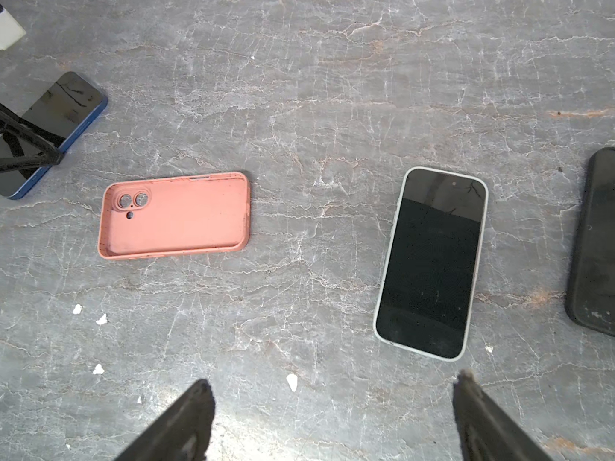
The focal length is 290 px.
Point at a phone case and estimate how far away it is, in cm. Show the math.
Location: (184, 214)
Endpoints: (100, 221), (249, 210)
Span in the image = sqrt((249 - 100)^2 + (221 - 210)^2) = 149 px
True span ≈ 15.5 cm
Depth = focal length * true span / span in the image = 290 * 15.5 / 149 = 30.2 cm
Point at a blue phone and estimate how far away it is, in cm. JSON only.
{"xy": [65, 111], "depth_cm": 33.4}
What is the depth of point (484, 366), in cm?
23.4
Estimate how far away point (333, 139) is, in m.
0.297
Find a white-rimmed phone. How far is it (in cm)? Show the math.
Location: (432, 262)
Endpoints: (415, 352), (449, 172)
Span in the image = sqrt((449 - 415)^2 + (352 - 172)^2) = 183 px
True span ≈ 15.0 cm
Depth = focal length * true span / span in the image = 290 * 15.0 / 183 = 23.8 cm
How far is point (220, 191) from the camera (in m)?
0.295
